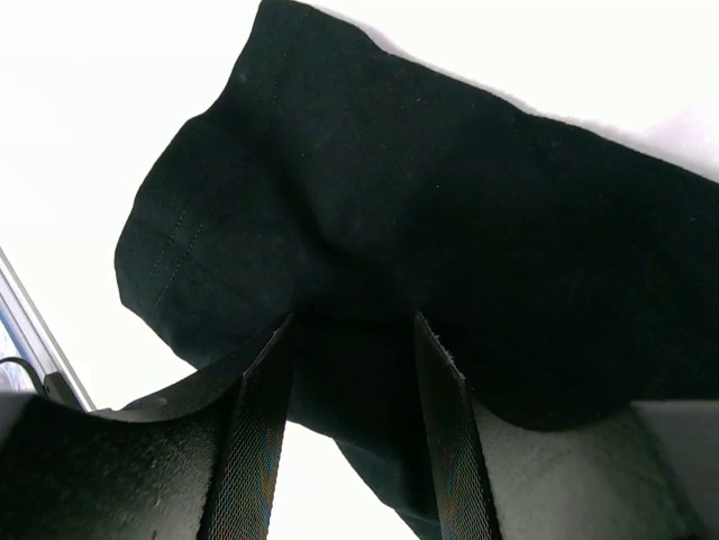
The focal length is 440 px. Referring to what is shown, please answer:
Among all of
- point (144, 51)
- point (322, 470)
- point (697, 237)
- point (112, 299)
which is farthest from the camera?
point (112, 299)

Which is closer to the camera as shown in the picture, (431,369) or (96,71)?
(431,369)

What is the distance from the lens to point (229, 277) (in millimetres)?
156

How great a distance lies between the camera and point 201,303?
0.16m

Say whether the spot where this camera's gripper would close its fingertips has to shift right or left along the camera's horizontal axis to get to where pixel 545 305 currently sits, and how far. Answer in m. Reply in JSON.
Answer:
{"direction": "right", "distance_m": 0.052}

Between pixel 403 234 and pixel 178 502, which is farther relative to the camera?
pixel 403 234

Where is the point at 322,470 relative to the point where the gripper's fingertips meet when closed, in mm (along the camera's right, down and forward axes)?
(-14, 70, 43)

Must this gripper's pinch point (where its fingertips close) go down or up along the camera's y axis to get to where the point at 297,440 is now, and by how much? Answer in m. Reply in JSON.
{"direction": "down", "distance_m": 0.059}

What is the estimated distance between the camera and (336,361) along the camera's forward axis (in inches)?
5.59

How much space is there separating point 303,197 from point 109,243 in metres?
0.18

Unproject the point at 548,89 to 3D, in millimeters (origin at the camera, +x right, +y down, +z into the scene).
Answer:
(48, -46, 112)

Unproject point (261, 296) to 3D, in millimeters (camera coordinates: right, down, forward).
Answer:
(-35, 9, 152)

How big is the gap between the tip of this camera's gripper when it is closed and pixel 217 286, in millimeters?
51

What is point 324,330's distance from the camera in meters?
0.14

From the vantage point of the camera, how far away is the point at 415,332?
139 mm

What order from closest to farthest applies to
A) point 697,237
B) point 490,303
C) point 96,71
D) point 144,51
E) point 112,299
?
point 697,237 → point 490,303 → point 144,51 → point 96,71 → point 112,299

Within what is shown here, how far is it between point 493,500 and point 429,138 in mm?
96

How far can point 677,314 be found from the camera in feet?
0.33

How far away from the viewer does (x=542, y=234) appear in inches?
4.56

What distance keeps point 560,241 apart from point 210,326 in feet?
0.40

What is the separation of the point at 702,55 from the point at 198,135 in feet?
0.49

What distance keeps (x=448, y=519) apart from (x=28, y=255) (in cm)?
41.0

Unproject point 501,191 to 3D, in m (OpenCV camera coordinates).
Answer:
(0.038, -0.021, 0.120)

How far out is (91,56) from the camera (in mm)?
246

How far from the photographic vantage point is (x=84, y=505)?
0.140ft

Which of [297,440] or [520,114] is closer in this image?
[520,114]
